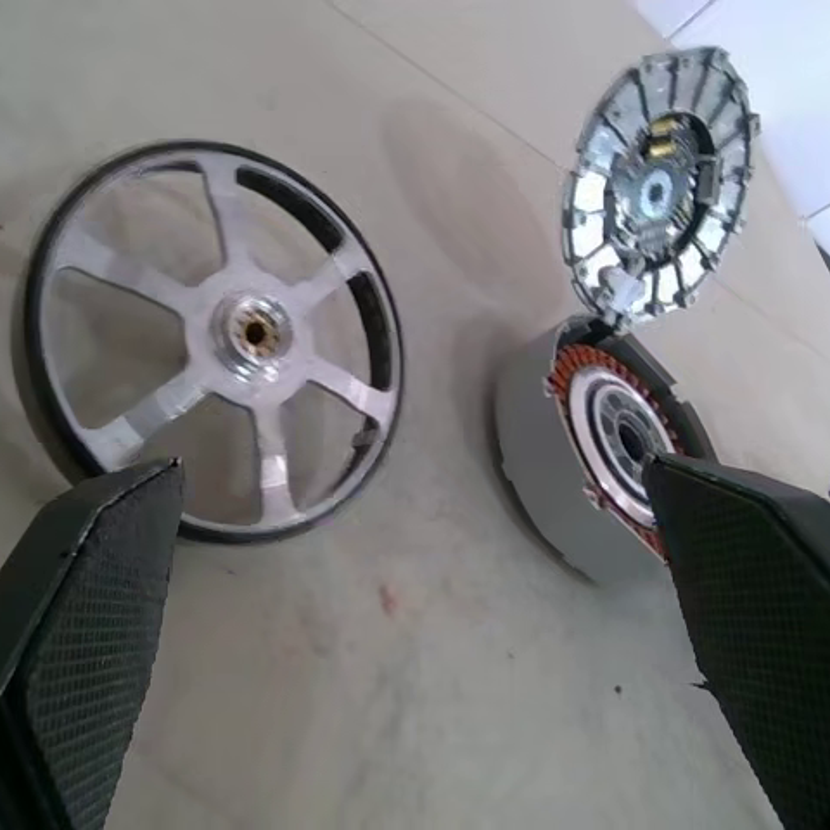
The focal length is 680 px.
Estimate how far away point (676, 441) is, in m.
0.25
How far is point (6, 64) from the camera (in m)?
0.16
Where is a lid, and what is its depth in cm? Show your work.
Position in the image: (659, 182)
Edge pixels: (629, 326), (684, 51)
Size in pixels = √((684 - 629)² + (326 - 51)²) = 280 px
Real size ≈ 8.9 cm
Depth = focal length × real size / size in pixels = 680 × 8.9 / 280 = 21.6 cm
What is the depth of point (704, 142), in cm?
23.5
